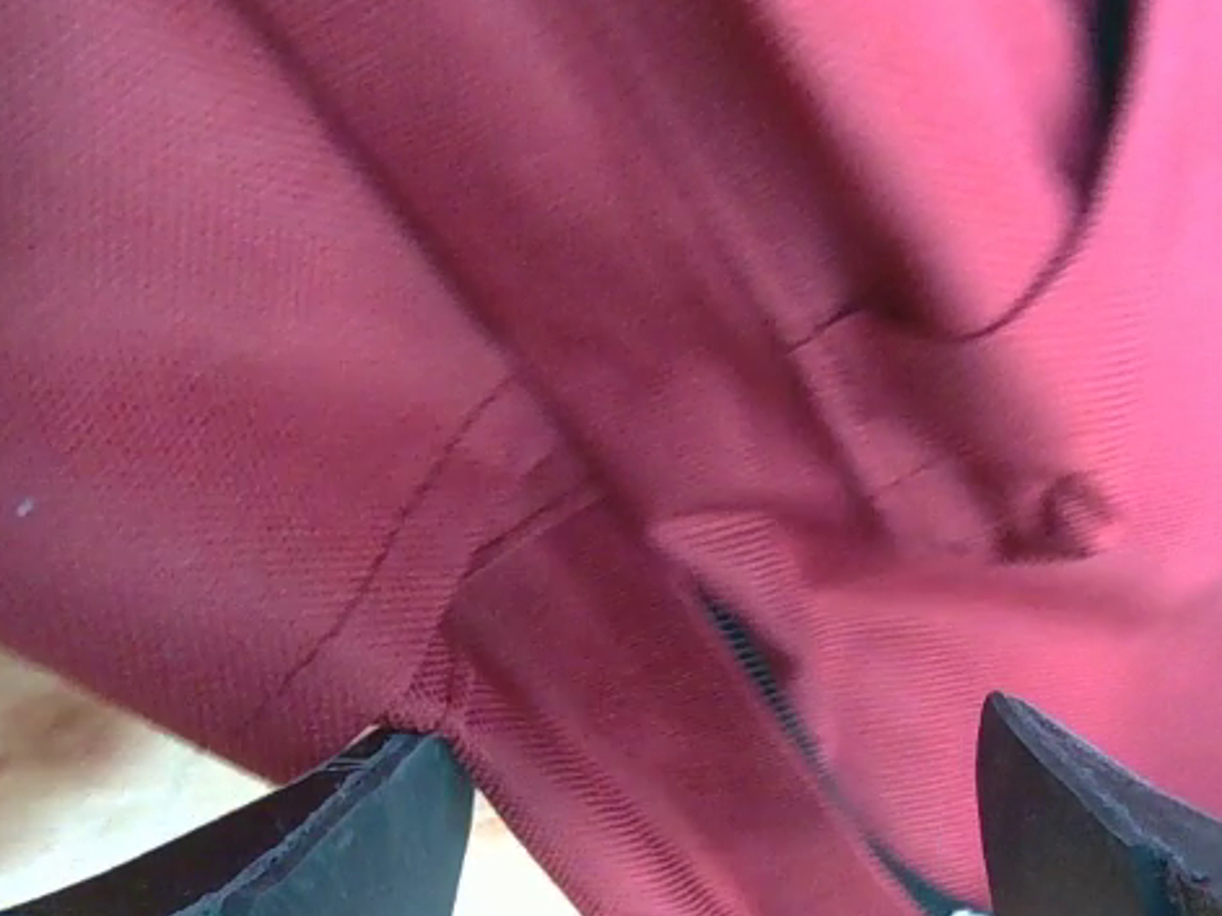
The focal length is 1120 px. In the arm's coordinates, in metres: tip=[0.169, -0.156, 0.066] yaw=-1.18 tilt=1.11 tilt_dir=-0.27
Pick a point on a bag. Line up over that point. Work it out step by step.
Bag: at (704, 803)
Spot straight below the gripper: (669, 699)
Gap right in the image ≈ 0.008 m
Gap up in the image ≈ -0.017 m
Image right, in the arm's axes = (cos(yaw), sin(yaw)) = (cos(-1.18), sin(-1.18)) = (0.381, -0.925)
Image up, in the arm's axes = (-sin(yaw), cos(yaw)) = (0.925, 0.381)
Move = gap right × image right + gap up × image up = 0.008 × (0.381, -0.925) + (-0.017) × (0.925, 0.381) = (-0.013, -0.014) m
New position = tip + move = (0.169, -0.156) + (-0.013, -0.014) = (0.156, -0.170) m
Length of the move = √((-0.013)² + (-0.014)²) = 0.019 m
Lined up to begin with (within 0.02 m)? 0.019 < 0.02, so yes
